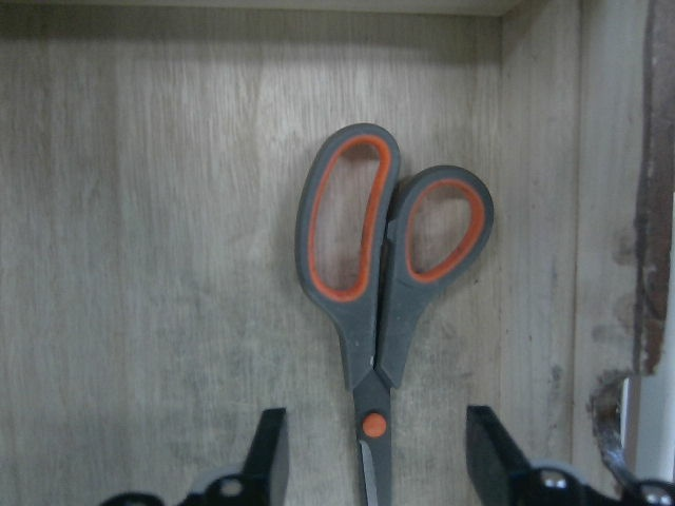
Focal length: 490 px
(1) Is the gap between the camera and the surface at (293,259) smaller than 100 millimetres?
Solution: No
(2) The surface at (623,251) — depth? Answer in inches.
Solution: 6.0 inches
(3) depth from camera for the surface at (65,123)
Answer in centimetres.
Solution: 17.5 centimetres
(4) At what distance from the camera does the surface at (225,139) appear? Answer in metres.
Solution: 0.184 metres
